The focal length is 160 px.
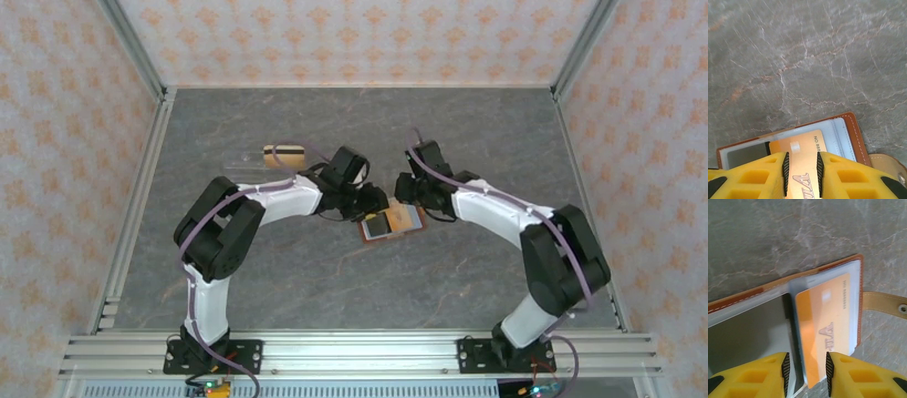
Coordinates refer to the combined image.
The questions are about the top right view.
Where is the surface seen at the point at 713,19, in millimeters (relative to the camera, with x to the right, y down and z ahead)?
(-127, -108, 211)

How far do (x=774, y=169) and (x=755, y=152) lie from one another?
4.22 inches

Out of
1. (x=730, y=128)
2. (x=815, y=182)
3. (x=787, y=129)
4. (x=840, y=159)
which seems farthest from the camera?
(x=730, y=128)

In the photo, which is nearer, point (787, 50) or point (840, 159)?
point (840, 159)

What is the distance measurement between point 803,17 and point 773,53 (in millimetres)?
51

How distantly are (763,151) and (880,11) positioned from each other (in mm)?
179

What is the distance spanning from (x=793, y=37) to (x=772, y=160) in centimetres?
13.9

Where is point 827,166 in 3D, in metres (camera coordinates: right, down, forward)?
(0.009, 0.030, 0.073)

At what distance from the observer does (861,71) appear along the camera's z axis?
0.15 metres

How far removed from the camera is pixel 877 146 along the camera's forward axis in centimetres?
14.5

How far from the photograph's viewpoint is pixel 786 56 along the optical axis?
0.18 metres

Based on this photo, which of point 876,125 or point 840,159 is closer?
point 840,159

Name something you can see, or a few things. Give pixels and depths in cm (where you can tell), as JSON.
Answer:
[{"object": "orange-gold credit card", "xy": [801, 149], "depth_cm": 15.0}, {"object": "snap", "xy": [902, 179]}]

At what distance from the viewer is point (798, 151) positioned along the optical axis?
0.15 meters

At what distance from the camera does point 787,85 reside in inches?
6.83

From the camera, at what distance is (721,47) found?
203 mm

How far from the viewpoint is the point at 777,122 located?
0.566ft

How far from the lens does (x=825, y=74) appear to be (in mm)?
163
